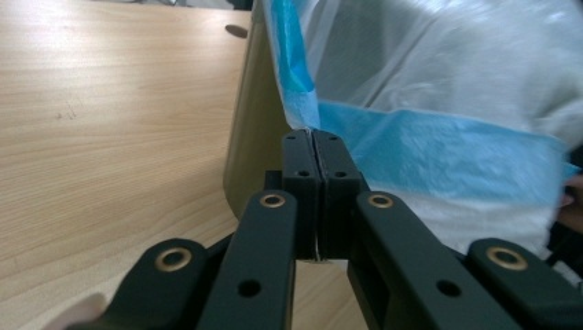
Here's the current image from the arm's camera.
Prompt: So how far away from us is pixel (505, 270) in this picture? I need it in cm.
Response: roughly 5.6 centimeters

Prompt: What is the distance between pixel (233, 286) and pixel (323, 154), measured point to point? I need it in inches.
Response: roughly 2.3 inches

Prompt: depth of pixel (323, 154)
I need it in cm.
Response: roughly 10.0 centimeters

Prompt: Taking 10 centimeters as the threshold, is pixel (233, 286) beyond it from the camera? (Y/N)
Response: N

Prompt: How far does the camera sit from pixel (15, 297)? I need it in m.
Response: roughly 0.167 meters

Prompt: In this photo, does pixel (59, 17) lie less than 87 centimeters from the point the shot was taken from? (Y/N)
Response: Y

